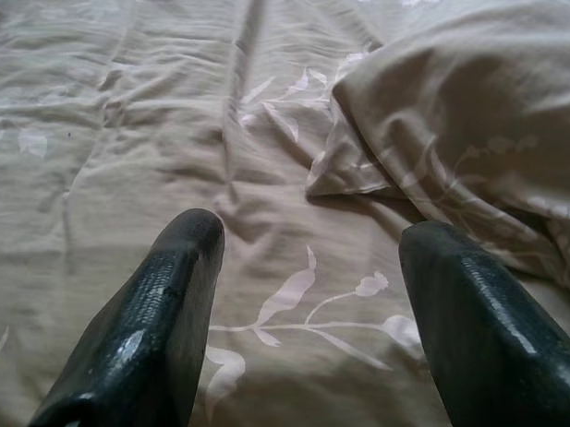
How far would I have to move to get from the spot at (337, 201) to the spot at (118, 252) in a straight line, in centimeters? Estimated: 18.8 cm.
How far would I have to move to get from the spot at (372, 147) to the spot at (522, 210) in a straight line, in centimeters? Estimated: 12.4 cm.
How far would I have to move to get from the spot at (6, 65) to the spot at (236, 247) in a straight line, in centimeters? Estimated: 34.5 cm.
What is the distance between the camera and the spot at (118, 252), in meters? 0.304 m, roughly.
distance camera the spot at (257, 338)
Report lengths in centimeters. Depth: 27.1 cm.
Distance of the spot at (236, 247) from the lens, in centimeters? The camera is 30.6 cm from the spot at (236, 247).
